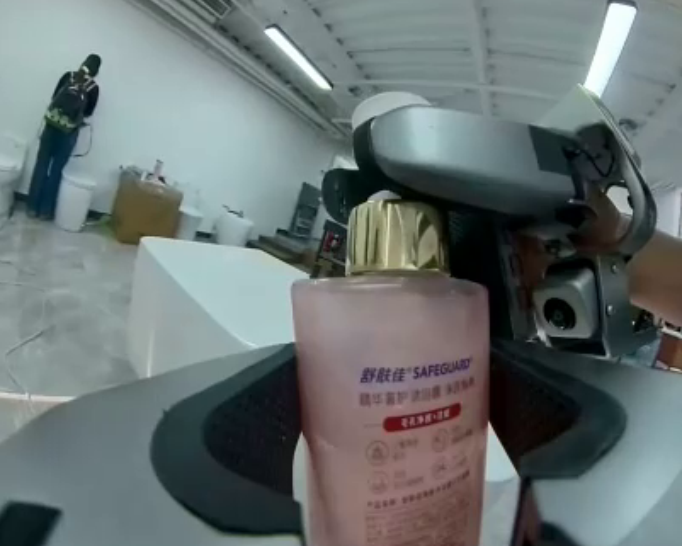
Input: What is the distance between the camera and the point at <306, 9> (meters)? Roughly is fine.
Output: 1.8 m
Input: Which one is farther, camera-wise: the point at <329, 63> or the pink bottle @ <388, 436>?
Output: The point at <329, 63>
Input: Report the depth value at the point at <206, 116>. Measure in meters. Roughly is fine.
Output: 3.0 m
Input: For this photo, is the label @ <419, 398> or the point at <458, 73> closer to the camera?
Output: The label @ <419, 398>
